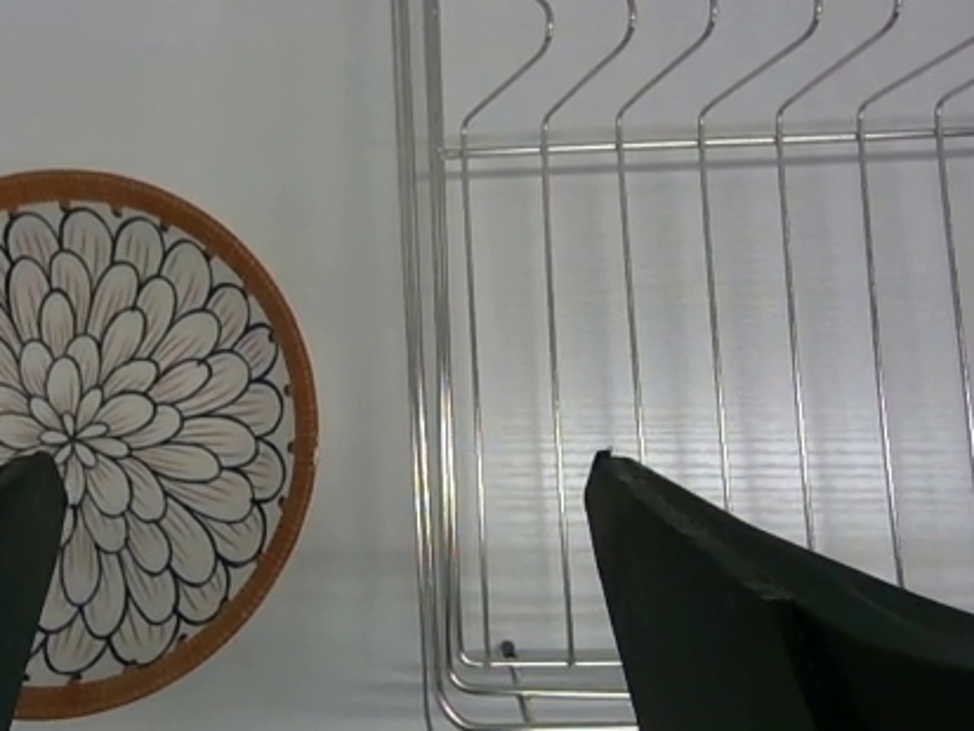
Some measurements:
| the dish rack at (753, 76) left/right of gripper | right |
| the dish rack distance along gripper axis (cm) | 25.0 |
| the glossy petal plate at (76, 314) fingertip range (cm) | 25.4 |
